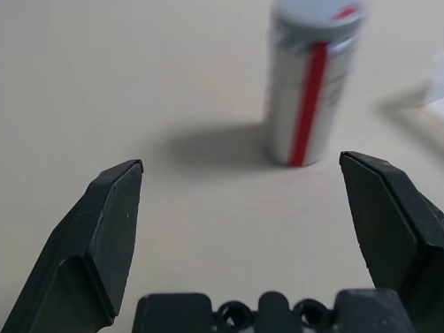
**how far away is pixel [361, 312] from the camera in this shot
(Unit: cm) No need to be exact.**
6 cm.

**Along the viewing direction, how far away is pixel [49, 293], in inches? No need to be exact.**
3 in.

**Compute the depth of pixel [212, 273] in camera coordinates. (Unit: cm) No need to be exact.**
21 cm.

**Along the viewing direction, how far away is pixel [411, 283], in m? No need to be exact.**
0.08 m.

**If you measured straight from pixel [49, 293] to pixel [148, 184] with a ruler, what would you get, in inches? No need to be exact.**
7 in.

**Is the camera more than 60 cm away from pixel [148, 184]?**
No.

